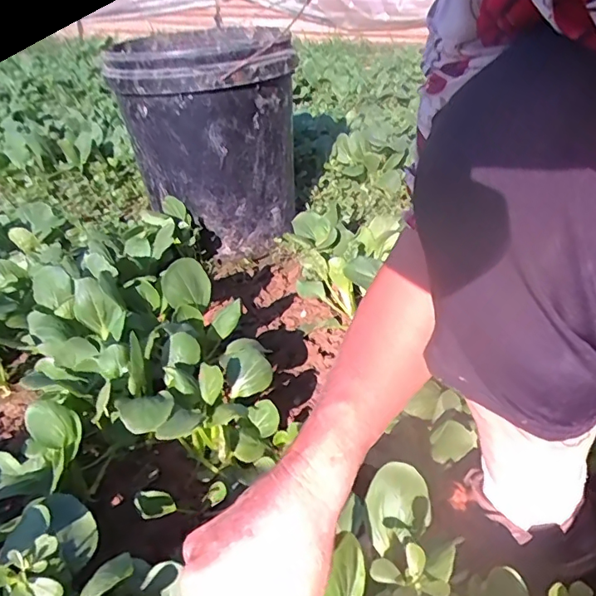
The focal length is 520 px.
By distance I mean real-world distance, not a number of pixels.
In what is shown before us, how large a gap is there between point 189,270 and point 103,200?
2.425 feet

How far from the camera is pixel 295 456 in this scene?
29.6 cm

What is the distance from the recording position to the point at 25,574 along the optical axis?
0.339m

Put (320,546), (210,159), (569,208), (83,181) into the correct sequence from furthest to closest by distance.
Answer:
1. (83,181)
2. (210,159)
3. (320,546)
4. (569,208)

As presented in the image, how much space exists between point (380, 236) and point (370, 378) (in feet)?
1.777

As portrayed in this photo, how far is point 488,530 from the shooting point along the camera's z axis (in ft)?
1.425

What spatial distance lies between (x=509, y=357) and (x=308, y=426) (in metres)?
0.126

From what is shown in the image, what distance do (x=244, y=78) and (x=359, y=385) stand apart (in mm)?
687

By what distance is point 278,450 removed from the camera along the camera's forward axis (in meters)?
0.575

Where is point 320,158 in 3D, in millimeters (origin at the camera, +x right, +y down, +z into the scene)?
(58, -357, 1317)

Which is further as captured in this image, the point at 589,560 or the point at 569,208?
the point at 589,560

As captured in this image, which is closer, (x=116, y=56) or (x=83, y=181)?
(x=116, y=56)

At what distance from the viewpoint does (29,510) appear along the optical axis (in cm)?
40.1

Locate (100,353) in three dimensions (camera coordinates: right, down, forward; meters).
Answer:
(-0.219, 0.061, 0.572)

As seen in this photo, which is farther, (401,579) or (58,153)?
(58,153)

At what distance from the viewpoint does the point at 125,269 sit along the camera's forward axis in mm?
757

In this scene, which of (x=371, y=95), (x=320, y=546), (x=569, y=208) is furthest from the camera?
(x=371, y=95)

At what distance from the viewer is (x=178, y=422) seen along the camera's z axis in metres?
0.494

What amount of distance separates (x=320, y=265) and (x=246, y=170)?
25.6cm

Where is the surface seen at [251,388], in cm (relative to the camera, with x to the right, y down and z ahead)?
(-5.1, 10.0, 56.6)

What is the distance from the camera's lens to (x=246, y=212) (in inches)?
38.73

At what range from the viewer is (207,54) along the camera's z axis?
0.843m

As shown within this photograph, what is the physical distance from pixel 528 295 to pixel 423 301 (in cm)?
12.5
